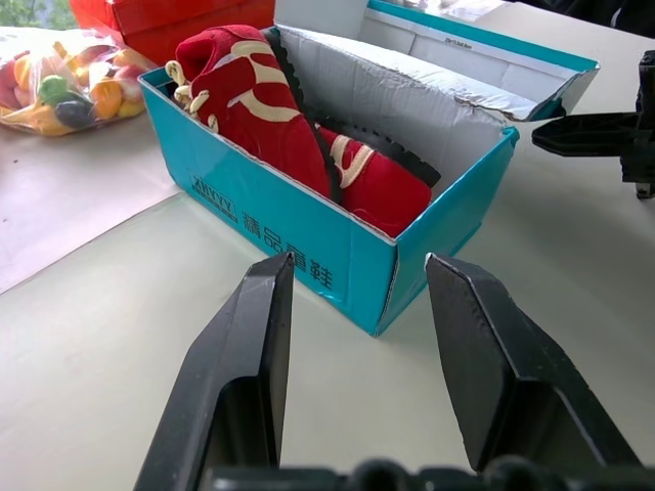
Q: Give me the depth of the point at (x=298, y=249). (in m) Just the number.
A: 0.222
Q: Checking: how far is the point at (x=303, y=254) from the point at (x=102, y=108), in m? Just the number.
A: 0.225
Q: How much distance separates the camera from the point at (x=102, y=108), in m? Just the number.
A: 0.320
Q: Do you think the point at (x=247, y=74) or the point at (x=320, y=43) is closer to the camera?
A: point at (x=247, y=74)
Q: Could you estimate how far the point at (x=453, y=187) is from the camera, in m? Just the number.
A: 0.191
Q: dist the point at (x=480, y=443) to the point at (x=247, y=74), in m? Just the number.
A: 0.220
